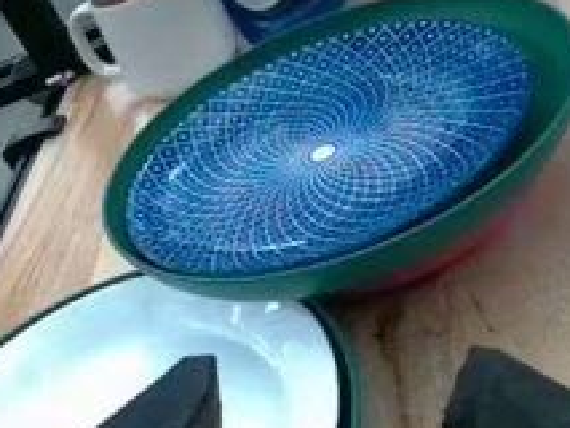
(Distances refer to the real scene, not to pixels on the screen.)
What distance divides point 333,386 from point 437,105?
0.183m

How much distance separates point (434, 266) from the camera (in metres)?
0.378

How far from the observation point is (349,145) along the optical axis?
1.578ft

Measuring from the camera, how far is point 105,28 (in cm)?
68.1

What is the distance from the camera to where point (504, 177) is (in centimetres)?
35.4

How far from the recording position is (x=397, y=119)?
475 millimetres

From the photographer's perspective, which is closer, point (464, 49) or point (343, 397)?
point (343, 397)

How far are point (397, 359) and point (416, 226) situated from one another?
2.45 inches

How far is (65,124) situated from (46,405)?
0.377 metres

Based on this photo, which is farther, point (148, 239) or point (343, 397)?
point (148, 239)

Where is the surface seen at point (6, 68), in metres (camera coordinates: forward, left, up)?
(0.876, 0.281, 0.146)

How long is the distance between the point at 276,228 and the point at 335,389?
110mm

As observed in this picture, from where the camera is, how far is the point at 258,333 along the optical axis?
40.1cm

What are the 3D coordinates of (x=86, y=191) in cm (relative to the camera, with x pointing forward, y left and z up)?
(64.4, 14.8, 1.6)

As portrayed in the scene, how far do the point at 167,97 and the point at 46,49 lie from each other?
16.9cm

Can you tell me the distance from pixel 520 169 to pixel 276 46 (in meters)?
0.231

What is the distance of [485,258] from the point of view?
0.418 m

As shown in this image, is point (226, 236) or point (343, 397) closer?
point (343, 397)

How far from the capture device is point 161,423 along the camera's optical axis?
8.1 centimetres

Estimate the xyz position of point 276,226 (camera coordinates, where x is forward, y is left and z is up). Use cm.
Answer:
(43.2, 0.4, -0.6)

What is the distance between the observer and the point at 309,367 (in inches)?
14.39
